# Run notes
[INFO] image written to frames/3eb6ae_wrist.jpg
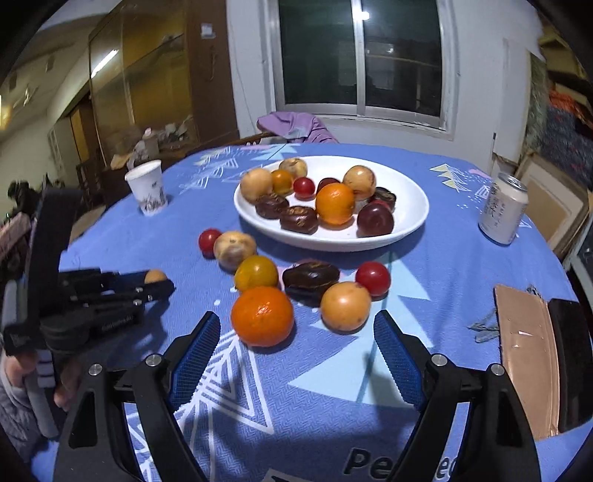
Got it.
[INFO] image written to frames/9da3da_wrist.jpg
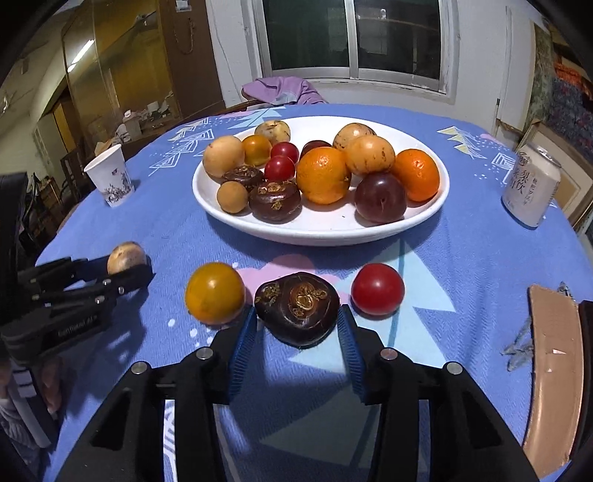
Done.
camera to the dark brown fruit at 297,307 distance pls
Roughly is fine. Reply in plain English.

The dark brown fruit at 297,307 appears at a camera distance of 5 inches.

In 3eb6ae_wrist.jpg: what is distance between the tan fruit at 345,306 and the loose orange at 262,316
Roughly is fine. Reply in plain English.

The 3D distance between the tan fruit at 345,306 and the loose orange at 262,316 comes to 2 inches.

